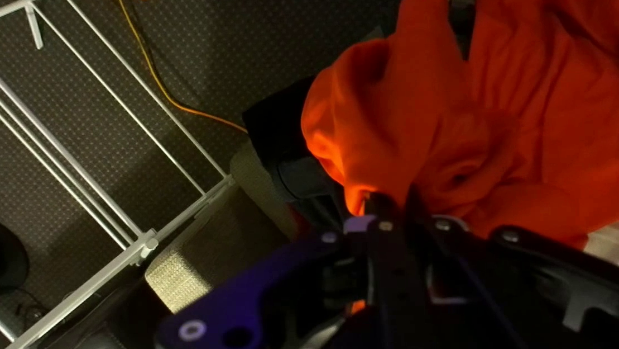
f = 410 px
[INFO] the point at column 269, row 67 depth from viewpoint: 47.4 inches
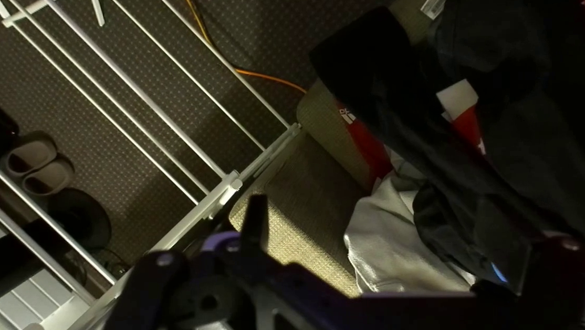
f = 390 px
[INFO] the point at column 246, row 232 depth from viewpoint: 5.0 inches
